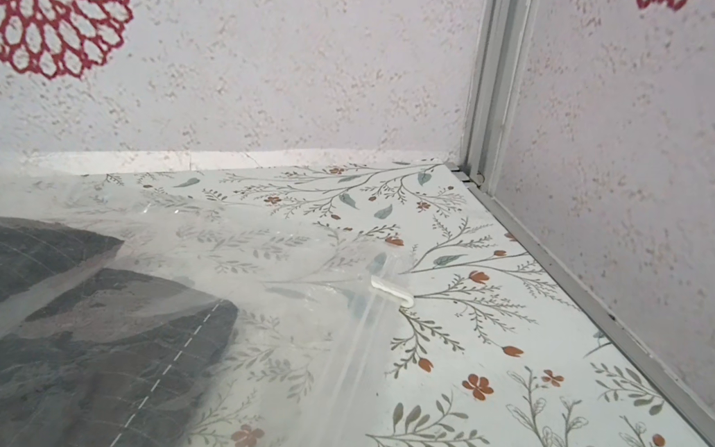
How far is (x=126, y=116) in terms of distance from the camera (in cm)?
49.9

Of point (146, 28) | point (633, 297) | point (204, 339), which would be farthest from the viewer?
point (146, 28)

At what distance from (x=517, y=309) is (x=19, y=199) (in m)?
0.434

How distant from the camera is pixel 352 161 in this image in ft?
1.889

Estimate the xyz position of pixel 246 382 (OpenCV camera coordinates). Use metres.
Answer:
(-0.062, 0.083, 0.253)

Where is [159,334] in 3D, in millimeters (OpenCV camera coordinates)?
(-105, 55, 240)

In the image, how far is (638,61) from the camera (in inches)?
14.74

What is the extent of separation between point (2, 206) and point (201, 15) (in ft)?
0.817

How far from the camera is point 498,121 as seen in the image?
1.845 ft

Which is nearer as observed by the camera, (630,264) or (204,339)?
(204,339)

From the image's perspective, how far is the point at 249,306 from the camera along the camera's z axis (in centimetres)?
31.0

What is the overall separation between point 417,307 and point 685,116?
0.225 meters

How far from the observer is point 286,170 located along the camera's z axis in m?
0.505

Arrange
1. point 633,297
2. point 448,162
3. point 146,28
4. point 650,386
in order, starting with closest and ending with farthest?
1. point 650,386
2. point 633,297
3. point 146,28
4. point 448,162

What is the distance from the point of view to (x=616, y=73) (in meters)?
0.395

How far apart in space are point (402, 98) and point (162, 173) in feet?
0.918

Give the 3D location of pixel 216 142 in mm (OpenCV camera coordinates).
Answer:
(-161, -84, 532)

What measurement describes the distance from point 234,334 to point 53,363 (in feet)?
0.319

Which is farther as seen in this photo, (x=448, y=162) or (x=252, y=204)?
(x=448, y=162)

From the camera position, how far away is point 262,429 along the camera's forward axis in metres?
0.228

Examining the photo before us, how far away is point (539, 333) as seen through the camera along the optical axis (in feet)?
0.988

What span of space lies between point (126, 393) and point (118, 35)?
0.377 m

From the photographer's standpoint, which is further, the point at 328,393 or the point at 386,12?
the point at 386,12
